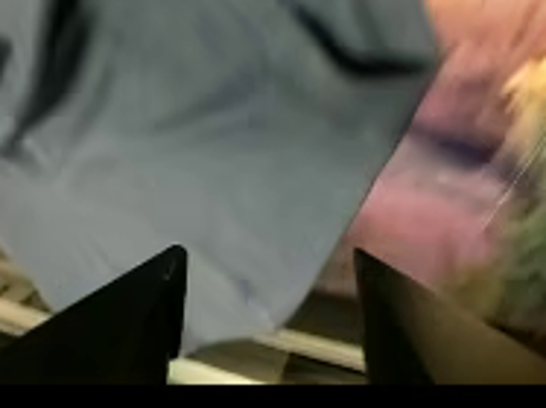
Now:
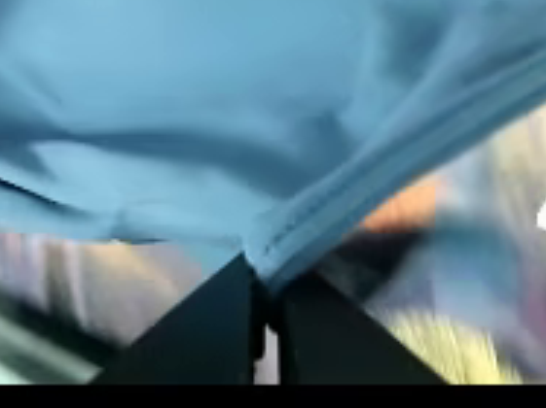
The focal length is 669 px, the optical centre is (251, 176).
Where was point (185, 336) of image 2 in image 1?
on the gripper
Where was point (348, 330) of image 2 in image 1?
on the gripper
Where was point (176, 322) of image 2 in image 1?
on the gripper
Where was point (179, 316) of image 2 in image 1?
on the gripper
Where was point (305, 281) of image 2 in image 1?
on the gripper
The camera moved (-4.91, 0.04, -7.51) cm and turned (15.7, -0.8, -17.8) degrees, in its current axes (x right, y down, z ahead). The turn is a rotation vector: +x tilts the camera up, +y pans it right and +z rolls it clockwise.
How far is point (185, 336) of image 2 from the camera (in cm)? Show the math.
Match in image 1: it moves with the camera, so can't triangulate
Estimated depth ≈ 11.3 cm
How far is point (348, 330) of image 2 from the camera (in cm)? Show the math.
Match in image 1: it moves with the camera, so can't triangulate
Estimated depth ≈ 11.6 cm
